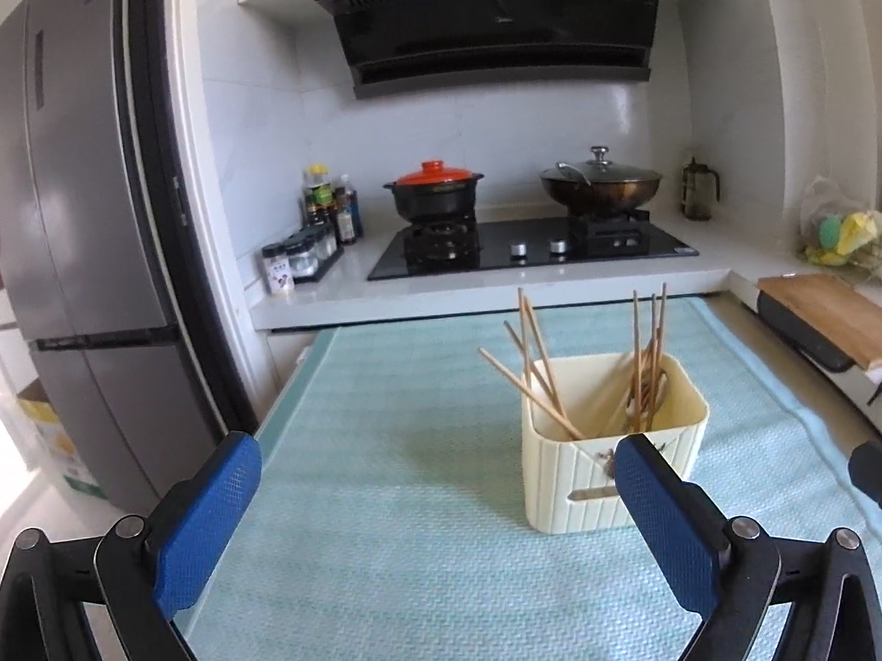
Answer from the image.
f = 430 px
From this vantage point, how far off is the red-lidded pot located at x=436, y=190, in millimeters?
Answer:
approximately 965 millimeters
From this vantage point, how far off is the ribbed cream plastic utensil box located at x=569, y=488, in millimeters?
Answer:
approximately 327 millimeters
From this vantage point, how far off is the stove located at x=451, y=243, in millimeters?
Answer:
approximately 1018 millimeters
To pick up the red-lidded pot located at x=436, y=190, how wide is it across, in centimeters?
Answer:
approximately 20.4 centimeters
